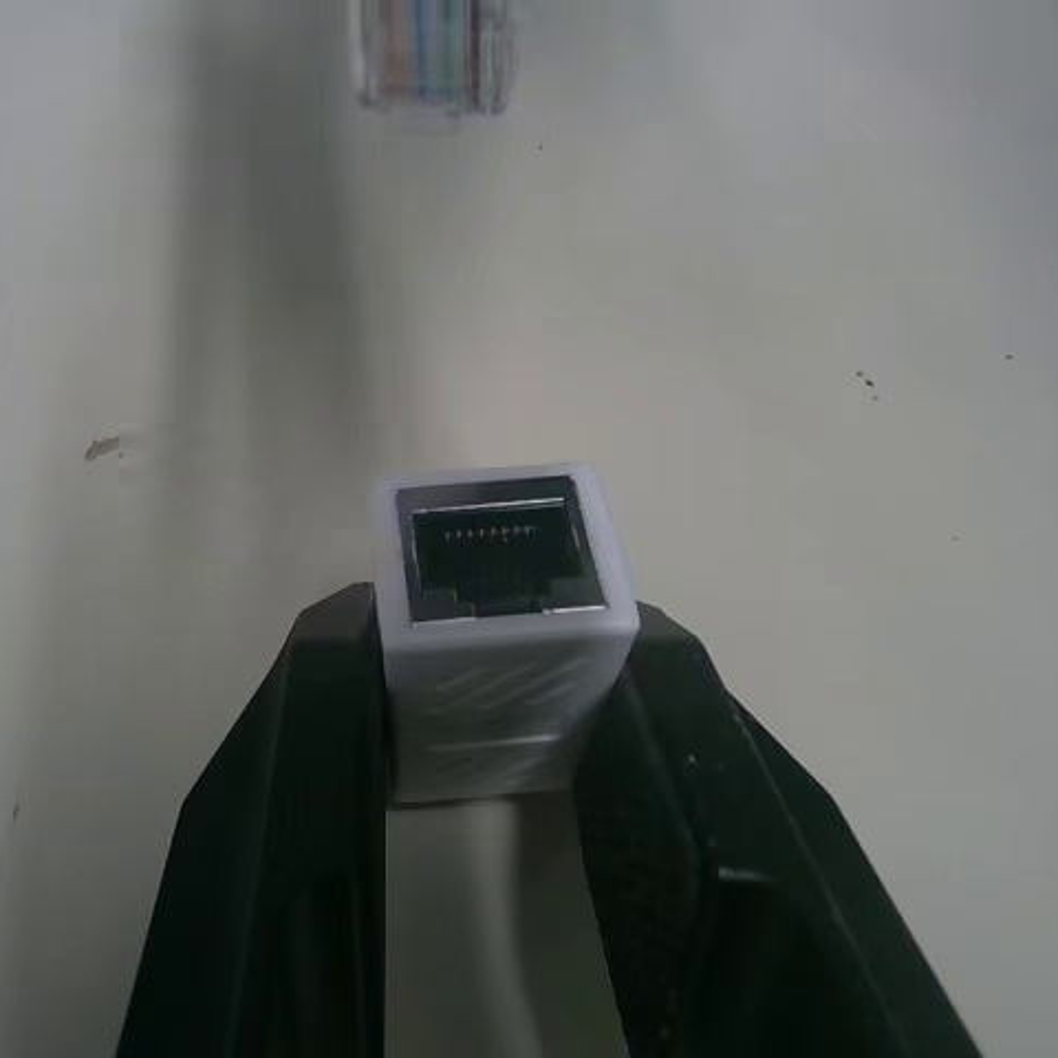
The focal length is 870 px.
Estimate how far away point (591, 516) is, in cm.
7.8
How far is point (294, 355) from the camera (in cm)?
12.8
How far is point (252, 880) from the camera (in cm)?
6.0
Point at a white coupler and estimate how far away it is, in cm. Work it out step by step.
Pixel: (501, 583)
Edges: (383, 642), (635, 619)
Apparent size = √((635 − 383)² + (642 − 619)²) = 253 px
Physical size ≈ 2.1 cm
Depth = focal length × physical size / apparent size = 870 × 2.1 / 253 = 7.2 cm
